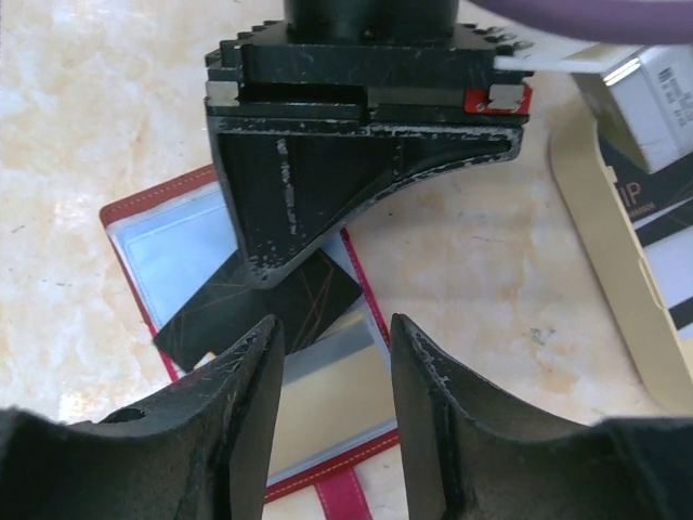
estimated depth of pixel 253,431 (mm) ... 99
depth at pixel 28,348 (mm) ... 215
distant one of pixel 611,83, pixel 156,47 ... pixel 156,47
3D dist pixel 28,348 to pixel 611,83 (mm) ... 254
range pixel 154,195 to pixel 558,338 (mm) ... 214
depth reading for pixel 558,338 (mm) ... 242
